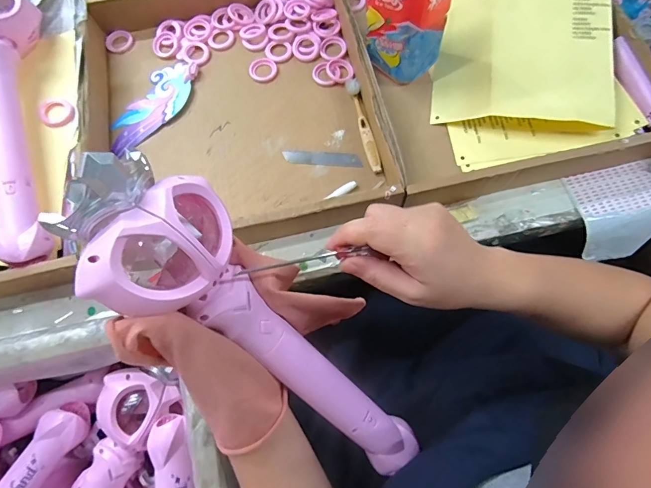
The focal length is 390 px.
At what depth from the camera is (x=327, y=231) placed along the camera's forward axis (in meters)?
0.460

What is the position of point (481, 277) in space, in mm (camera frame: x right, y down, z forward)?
(113, 24, 279)

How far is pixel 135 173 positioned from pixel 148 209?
0.028m

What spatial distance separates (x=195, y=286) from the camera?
0.250 meters

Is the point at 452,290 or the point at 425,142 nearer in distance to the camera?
the point at 452,290

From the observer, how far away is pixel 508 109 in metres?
0.456

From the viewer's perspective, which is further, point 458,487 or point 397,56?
point 397,56

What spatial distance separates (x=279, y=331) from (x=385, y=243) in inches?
4.24

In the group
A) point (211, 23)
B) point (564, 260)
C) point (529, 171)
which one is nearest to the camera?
point (564, 260)

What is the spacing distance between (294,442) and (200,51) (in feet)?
1.660

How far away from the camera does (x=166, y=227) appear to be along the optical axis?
23.2 cm

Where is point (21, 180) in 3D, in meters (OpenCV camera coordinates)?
(-0.321, -0.068, 0.422)

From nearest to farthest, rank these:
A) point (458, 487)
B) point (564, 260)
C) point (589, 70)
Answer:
point (458, 487)
point (564, 260)
point (589, 70)

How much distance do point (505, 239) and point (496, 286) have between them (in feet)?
0.636

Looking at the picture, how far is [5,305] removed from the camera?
0.455 meters

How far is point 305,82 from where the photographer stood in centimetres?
52.2

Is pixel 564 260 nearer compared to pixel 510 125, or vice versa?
pixel 564 260

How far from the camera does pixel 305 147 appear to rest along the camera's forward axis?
0.492 metres

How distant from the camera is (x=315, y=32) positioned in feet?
1.767

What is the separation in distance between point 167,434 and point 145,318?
208mm

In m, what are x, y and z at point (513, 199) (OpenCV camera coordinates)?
(0.228, -0.054, 0.462)

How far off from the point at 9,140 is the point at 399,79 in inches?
18.00

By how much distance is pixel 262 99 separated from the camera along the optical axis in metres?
0.514
